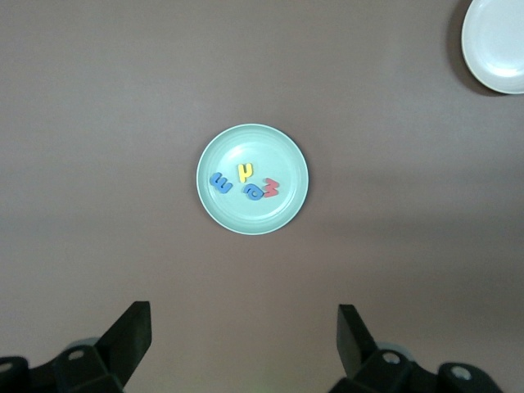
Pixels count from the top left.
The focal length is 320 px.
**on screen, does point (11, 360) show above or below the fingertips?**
below

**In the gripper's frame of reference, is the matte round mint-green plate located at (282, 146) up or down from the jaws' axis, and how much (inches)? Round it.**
up 5

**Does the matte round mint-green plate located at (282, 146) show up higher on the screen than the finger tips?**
yes

